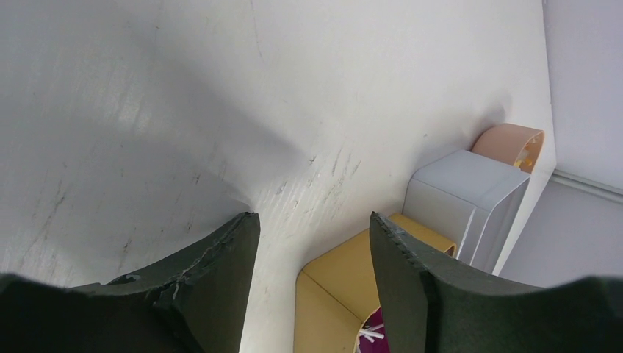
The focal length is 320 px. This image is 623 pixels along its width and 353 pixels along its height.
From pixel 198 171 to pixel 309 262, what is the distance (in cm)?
10.2

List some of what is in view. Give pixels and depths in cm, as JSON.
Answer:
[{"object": "table", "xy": [147, 110], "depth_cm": 10.6}]

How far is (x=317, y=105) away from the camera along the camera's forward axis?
0.515 ft

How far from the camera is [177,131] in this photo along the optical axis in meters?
0.115

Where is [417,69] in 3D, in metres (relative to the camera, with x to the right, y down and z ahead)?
(0.065, -0.071, 0.205)

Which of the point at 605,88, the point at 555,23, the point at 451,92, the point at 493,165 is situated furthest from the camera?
the point at 605,88

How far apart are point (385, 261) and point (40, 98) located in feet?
0.379

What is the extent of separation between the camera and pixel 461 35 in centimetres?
22.7

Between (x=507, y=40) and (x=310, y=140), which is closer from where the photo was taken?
(x=310, y=140)

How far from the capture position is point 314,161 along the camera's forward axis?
0.171 meters

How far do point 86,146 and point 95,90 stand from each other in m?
0.018

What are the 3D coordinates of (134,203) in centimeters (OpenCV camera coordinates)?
(-6.5, 0.9, 11.4)

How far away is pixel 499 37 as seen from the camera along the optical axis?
0.890 feet

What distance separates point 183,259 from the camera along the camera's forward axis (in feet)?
0.289

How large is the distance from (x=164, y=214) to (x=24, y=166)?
0.045 meters

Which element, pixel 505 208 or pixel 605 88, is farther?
pixel 605 88

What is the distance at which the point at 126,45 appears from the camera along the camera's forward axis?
3.75 inches

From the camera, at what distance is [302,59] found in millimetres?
140
